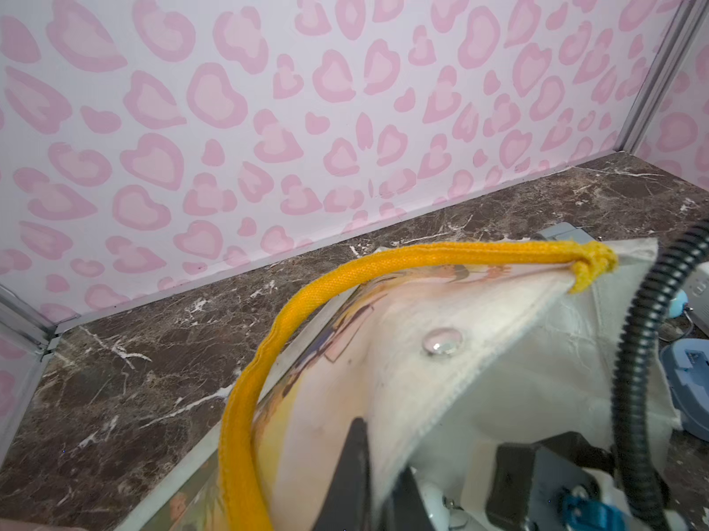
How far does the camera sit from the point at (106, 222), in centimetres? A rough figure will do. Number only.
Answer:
46
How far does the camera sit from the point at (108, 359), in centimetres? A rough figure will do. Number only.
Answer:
45
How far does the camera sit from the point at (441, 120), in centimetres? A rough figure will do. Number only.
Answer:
50
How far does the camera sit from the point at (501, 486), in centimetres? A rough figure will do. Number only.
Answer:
12
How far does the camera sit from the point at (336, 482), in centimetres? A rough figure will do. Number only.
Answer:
7
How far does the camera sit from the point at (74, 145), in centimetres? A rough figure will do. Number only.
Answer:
40
